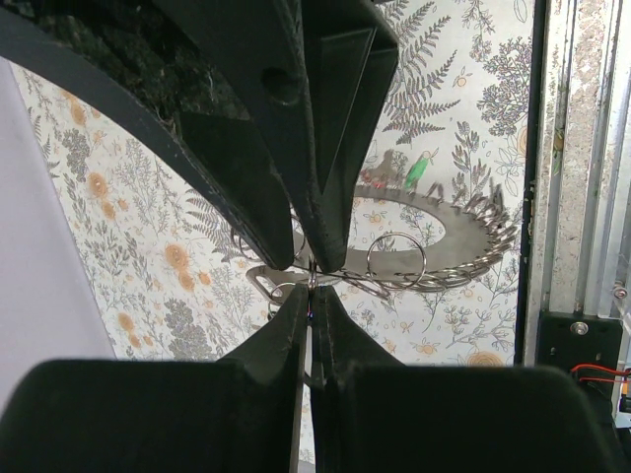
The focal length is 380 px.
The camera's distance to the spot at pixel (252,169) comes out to 122 mm.
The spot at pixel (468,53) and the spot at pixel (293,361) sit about 355 mm from each other.
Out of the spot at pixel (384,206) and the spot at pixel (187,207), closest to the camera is the spot at pixel (384,206).
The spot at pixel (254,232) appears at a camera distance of 125 mm.
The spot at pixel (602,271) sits 361 mm from the camera.
